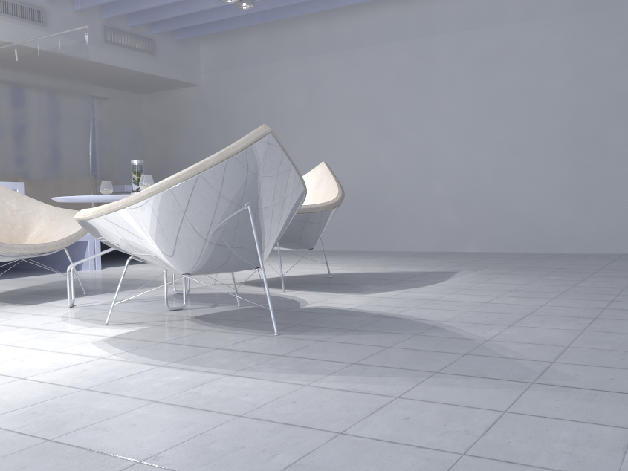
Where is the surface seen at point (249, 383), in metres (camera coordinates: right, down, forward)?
(-0.17, 0.38, 1.71)

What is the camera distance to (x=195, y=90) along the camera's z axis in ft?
26.5

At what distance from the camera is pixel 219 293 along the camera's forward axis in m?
3.61

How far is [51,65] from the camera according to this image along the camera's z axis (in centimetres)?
552

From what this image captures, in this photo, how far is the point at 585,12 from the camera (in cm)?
574

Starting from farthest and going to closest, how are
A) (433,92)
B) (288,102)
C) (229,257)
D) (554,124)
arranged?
(288,102)
(433,92)
(554,124)
(229,257)

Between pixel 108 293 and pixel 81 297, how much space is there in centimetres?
20

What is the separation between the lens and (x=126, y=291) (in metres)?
3.83

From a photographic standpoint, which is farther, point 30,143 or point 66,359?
point 30,143

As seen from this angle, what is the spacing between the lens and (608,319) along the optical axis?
8.17ft

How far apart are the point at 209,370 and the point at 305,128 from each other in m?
5.64

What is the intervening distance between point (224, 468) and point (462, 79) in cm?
575

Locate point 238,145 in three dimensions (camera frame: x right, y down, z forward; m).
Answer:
(-0.26, -0.32, 2.32)

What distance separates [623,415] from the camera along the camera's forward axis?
4.50ft

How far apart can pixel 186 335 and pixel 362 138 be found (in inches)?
190

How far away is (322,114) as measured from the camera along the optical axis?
7163mm

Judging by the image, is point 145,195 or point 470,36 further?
point 470,36

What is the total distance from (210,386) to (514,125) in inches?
201

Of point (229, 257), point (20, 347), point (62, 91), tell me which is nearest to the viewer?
point (20, 347)

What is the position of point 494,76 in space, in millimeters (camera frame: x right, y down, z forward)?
(1702, -1495, 6180)

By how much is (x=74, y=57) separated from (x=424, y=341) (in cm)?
438

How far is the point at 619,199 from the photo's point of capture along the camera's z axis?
5.68 m

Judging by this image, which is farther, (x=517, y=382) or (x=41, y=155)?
(x=41, y=155)
